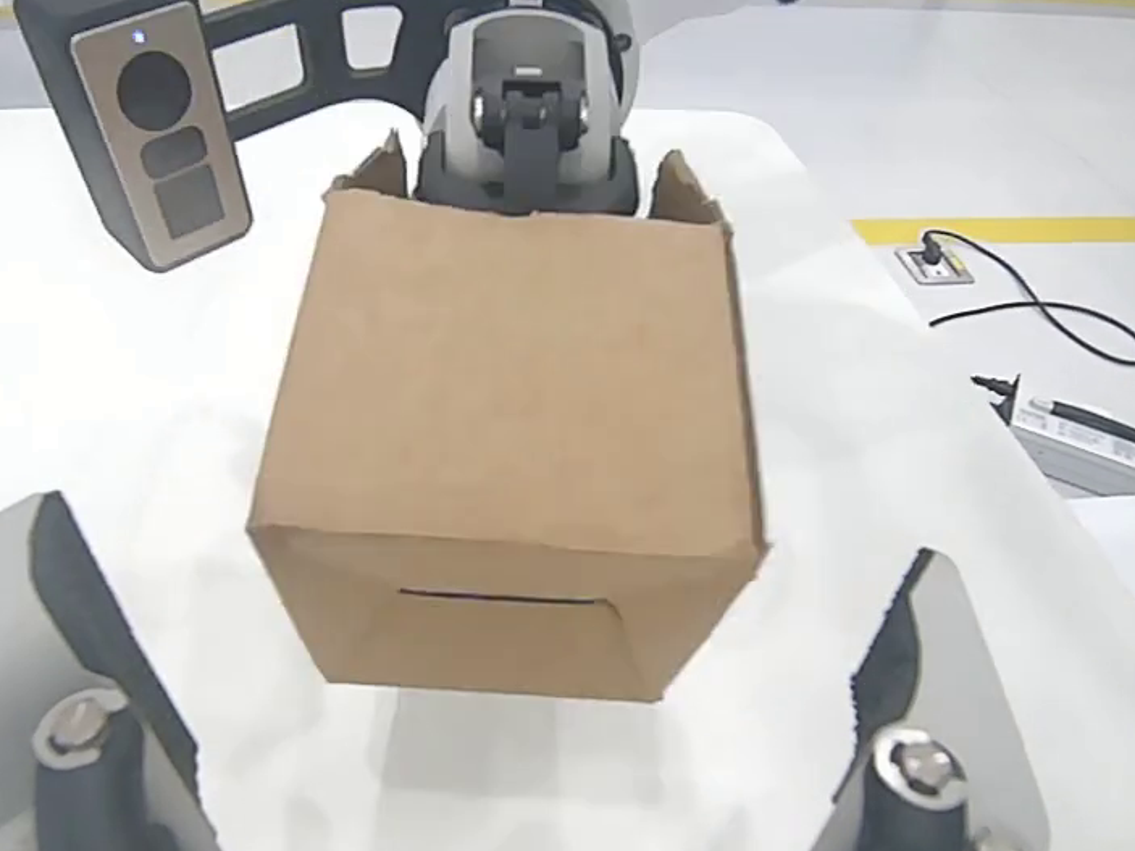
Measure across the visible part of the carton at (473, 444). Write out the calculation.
True size ≈ 7.9 cm
Edges: (268, 431), (758, 464)
Size in pixels = √((758 - 268)² + (464 - 431)²) = 491 px
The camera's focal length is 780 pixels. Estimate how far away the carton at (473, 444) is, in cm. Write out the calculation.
Depth = focal length × true size / size in pixels = 780 × 7.9 / 491 = 12.5 cm
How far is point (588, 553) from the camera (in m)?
0.117
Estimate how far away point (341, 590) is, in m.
0.132
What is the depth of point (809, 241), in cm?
45.1
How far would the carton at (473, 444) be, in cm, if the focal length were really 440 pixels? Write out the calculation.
Depth = focal length × true size / size in pixels = 440 × 7.9 / 491 = 7.1 cm
